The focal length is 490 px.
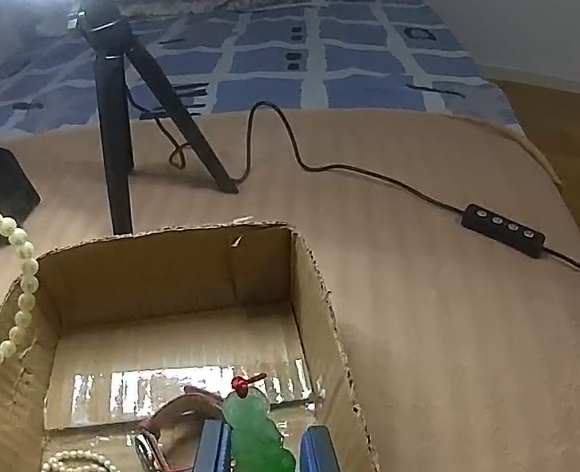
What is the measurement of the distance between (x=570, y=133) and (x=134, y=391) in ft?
4.759

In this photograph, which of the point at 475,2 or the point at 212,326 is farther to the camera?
the point at 475,2

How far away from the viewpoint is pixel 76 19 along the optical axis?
1.039 ft

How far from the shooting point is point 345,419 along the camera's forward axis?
0.199m

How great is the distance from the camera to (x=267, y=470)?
11.6cm

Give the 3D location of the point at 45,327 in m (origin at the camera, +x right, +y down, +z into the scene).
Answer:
(-0.153, 0.054, 0.274)

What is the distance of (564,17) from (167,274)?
66.84 inches

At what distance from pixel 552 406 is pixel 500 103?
46.9 centimetres

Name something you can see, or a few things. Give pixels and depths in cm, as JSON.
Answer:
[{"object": "green pendant", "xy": [257, 454], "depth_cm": 11.8}]

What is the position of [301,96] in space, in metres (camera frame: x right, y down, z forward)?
(0.017, -0.181, 0.616)

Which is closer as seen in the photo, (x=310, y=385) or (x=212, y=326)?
(x=310, y=385)

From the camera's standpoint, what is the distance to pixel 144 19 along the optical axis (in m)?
1.031

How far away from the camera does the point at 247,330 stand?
0.960 feet

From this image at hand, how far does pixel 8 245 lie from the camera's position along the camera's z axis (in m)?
0.389

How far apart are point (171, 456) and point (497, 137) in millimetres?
468

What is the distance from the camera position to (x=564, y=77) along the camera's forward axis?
1.521m

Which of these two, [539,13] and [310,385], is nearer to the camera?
[310,385]

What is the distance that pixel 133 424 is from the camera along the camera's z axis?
9.51 inches
